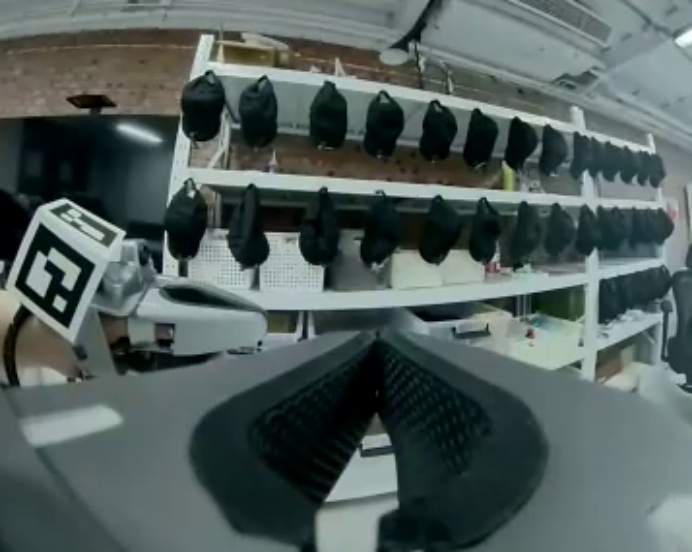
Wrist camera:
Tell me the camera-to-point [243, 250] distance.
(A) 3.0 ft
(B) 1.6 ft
A
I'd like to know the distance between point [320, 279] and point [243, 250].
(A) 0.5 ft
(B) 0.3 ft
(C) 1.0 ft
C
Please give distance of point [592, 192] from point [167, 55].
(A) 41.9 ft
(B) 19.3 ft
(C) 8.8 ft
C
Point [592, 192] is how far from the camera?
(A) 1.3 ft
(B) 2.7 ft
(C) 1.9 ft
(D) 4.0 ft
D
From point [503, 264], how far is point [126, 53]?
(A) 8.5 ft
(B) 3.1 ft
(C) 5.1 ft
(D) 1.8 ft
A
